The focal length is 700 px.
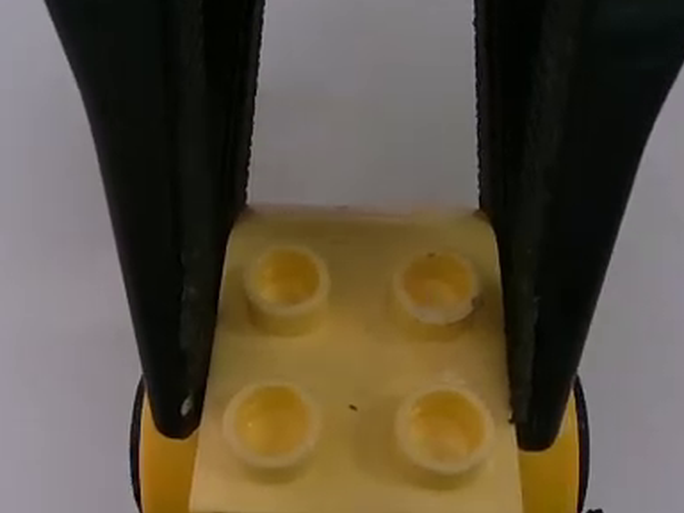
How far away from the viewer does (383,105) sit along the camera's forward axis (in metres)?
0.17

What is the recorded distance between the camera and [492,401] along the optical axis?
0.07 m

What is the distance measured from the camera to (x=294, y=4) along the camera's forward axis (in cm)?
19.5

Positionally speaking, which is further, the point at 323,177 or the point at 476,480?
the point at 323,177

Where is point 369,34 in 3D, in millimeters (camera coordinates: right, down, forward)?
(7, -57, 186)

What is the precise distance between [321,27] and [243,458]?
0.483ft

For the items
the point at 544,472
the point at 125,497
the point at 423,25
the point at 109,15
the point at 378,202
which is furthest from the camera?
the point at 423,25

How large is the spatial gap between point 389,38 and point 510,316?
13.0cm

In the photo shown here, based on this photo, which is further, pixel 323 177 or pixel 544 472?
pixel 323 177

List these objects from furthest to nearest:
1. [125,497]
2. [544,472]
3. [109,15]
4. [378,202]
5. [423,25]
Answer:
[423,25] > [378,202] > [125,497] > [544,472] > [109,15]

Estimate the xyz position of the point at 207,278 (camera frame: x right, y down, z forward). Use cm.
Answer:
(-1.4, 0.2, 7.3)

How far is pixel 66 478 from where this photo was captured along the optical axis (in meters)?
0.11

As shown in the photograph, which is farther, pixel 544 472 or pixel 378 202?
pixel 378 202

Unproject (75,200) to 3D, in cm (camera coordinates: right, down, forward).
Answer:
(-5.8, -1.2, 15.3)

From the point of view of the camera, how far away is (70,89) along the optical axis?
0.17m

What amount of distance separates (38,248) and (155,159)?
0.10 m

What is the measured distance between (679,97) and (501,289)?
0.12m

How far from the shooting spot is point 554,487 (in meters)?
0.08

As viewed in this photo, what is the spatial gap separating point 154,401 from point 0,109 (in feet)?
0.43

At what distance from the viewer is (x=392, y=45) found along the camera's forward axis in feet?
0.60

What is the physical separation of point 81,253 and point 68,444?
43 mm

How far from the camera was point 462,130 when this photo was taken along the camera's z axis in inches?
6.41

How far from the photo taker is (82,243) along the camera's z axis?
0.477 feet
